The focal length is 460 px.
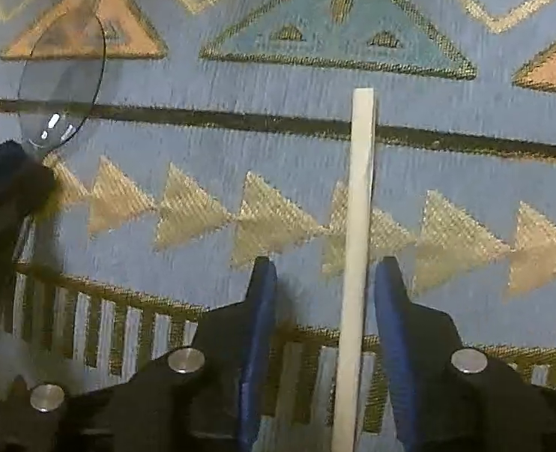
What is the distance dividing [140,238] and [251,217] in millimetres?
39

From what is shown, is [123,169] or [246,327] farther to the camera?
[123,169]

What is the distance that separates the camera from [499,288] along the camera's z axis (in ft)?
0.41

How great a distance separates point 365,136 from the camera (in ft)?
0.43

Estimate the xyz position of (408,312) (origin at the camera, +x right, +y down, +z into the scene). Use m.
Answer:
(0.027, 0.019, 0.096)

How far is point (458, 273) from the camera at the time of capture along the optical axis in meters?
0.13

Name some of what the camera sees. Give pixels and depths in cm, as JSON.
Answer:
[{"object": "spoon", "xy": [64, 85], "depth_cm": 16.0}, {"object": "pale stick", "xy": [351, 276], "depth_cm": 13.2}, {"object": "cloth", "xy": [479, 142], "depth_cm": 12.6}]

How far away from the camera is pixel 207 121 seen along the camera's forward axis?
0.477 ft

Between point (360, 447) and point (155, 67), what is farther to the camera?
point (155, 67)

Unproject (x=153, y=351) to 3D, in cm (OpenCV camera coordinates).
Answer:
(-4.2, 4.2, 14.7)

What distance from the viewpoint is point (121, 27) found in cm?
15.6

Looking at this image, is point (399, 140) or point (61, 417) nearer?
point (61, 417)

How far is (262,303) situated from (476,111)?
85mm

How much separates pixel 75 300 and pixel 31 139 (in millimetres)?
65

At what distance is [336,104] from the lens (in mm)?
136

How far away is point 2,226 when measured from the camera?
0.431 ft

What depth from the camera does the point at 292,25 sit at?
0.462 ft
